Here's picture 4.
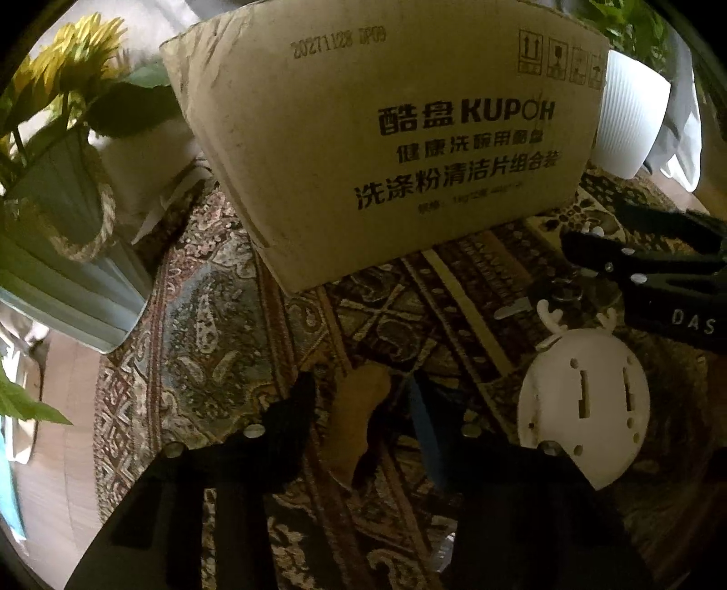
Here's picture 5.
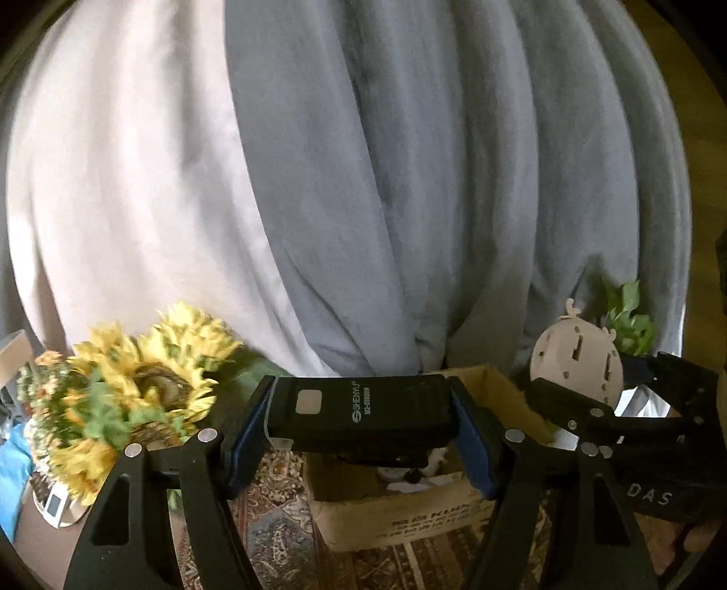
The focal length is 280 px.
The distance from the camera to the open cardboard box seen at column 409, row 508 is 18 centimeters.
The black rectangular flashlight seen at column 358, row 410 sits 9 centimeters from the camera.
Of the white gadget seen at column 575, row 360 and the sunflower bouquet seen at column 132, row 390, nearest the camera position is the white gadget.
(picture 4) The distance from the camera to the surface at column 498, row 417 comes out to 11 centimeters.
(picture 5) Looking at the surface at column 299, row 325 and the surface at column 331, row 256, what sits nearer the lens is the surface at column 331, row 256.
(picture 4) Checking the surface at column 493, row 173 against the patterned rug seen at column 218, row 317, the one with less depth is the surface at column 493, row 173.
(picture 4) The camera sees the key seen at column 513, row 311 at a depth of 13 centimeters.
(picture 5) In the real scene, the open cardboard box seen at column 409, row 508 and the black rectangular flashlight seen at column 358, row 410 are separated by 16 centimeters, point to point.
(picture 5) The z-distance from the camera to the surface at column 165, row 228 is 24 centimeters.
